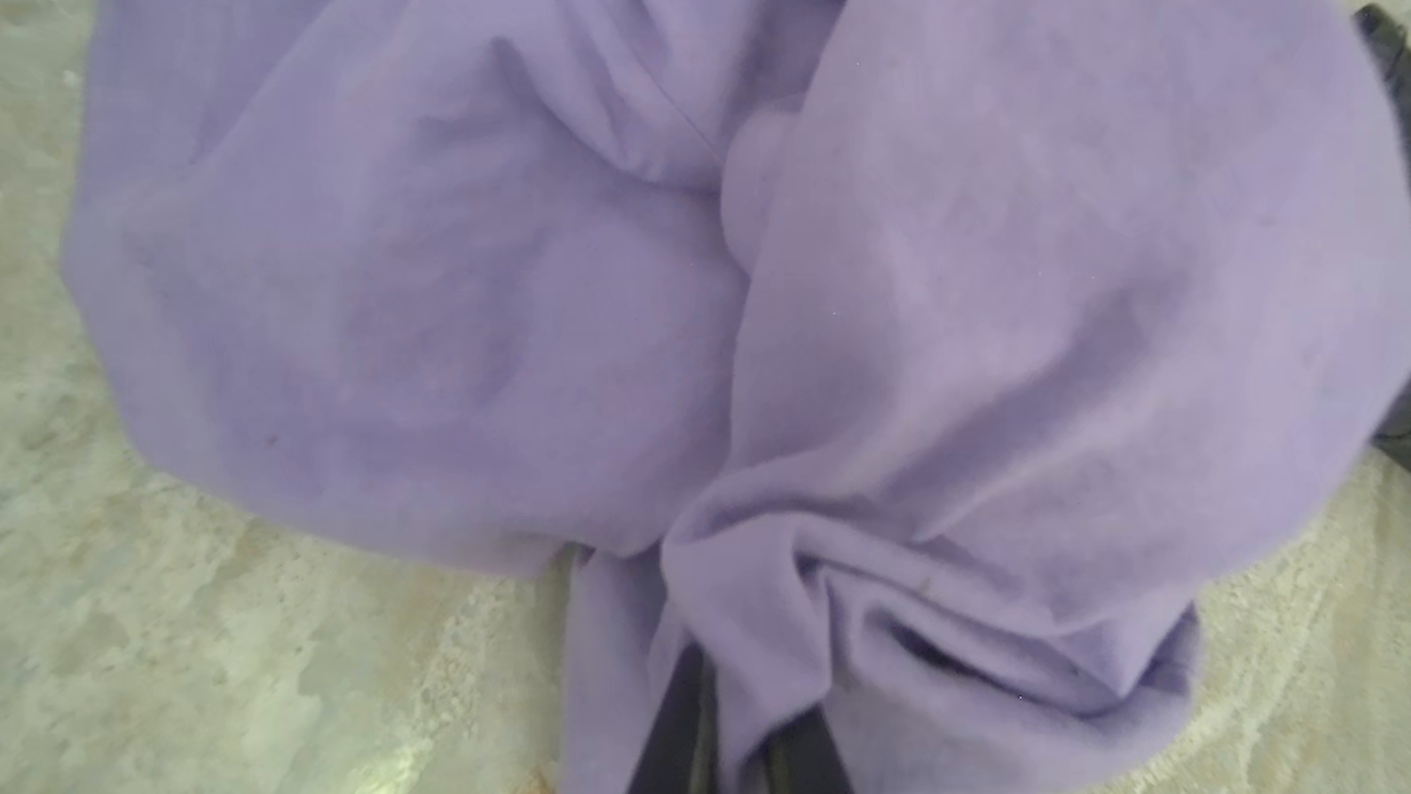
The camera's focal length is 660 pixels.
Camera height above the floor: 0.169 m
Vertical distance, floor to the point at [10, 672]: 0.000 m
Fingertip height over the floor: 0.070 m
